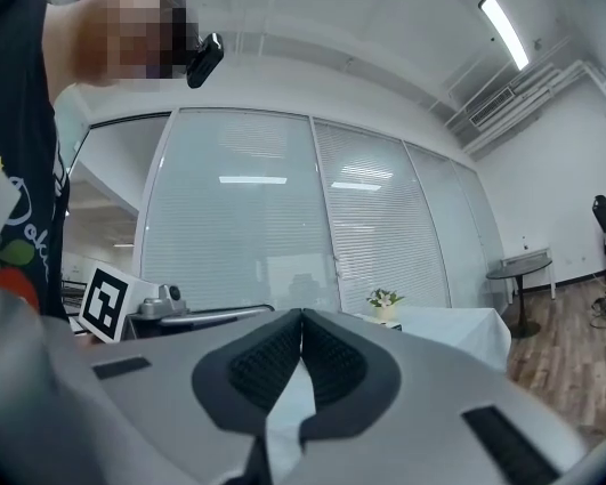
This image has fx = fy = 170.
Tell me how far into the scene the table at pixel <441, 324> sits, measured from the camera. Use m. Round it. -> 0.61
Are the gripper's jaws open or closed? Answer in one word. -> Closed
Check which of the point at <388, 151> and the point at <251, 212> is farther from the camera. -> point at <388, 151>
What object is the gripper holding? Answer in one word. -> Nothing
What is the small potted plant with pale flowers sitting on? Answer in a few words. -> A table with a white cover
